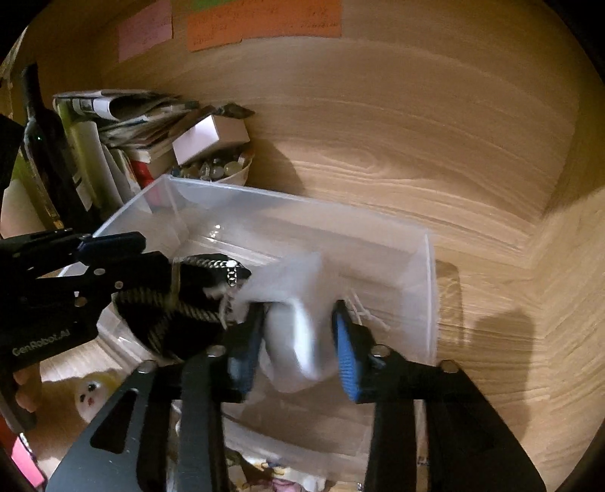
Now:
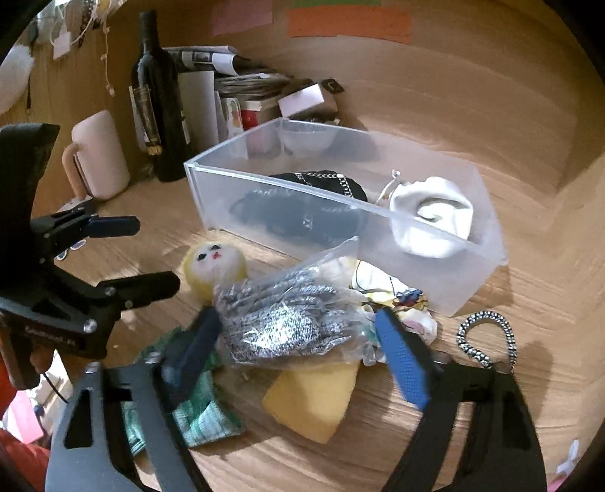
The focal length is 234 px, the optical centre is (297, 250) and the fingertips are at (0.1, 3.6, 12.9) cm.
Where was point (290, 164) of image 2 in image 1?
[197, 217]
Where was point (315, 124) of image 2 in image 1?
[199, 181]
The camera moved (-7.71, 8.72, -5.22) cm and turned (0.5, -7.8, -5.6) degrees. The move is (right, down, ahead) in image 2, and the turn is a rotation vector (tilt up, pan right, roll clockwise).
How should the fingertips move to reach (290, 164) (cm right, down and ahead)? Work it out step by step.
In image 1: (197, 217)
Lens distortion: too large to triangulate
Depth ~ 31.6 cm
Right of the camera ~ -1.0 cm
Down from the camera ~ -12.3 cm
Offset = (right, down, depth) - fingertips = (-1.0, -12.3, 31.6) - (0.1, 3.6, 12.9) = (-1.1, -15.9, 18.7) cm
Between the fingers? no
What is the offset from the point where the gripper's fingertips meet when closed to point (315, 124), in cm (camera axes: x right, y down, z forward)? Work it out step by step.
In image 1: (199, 181)
Lens distortion: too large to triangulate
Depth ~ 25.6 cm
Right of the camera ~ 2.2 cm
Down from the camera ~ -15.5 cm
Offset = (right, down, depth) - fingertips = (2.2, -15.5, 25.6) - (0.1, 3.6, 12.9) = (2.1, -19.1, 12.7) cm
Between the fingers? no
